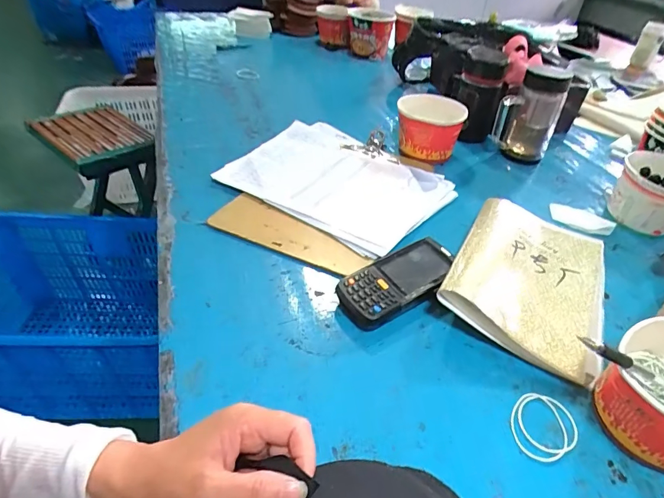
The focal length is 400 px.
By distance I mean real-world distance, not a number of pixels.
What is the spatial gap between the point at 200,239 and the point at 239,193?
3.69 inches

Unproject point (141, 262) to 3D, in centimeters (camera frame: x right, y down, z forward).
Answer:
(-56.8, 4.0, 128.8)

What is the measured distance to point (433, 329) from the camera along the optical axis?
0.424 meters

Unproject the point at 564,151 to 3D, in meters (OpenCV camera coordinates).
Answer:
(0.429, -0.181, 0.705)

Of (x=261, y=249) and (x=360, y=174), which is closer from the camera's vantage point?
(x=261, y=249)

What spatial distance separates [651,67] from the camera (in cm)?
117.6

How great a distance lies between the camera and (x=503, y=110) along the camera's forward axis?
644 millimetres

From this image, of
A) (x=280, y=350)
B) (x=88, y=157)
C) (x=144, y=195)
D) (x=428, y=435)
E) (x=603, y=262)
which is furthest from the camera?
(x=144, y=195)

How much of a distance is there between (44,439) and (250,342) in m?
0.167

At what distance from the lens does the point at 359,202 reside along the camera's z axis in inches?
23.88

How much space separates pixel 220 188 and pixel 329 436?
0.395 metres

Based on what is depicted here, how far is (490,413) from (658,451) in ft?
0.427

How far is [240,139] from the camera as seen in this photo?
0.775 m

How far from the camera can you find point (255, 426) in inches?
10.74

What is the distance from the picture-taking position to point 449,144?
65.2 centimetres

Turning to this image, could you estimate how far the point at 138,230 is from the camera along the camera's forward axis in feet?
4.028

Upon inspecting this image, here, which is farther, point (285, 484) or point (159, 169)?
point (159, 169)

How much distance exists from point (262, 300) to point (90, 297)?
3.559 feet

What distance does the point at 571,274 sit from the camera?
0.464m

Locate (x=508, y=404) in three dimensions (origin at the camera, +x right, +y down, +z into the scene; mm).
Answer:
(163, 144, 359)

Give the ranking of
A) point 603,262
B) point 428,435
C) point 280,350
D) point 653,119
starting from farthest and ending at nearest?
point 653,119, point 603,262, point 280,350, point 428,435

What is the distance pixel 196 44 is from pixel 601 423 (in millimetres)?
1245
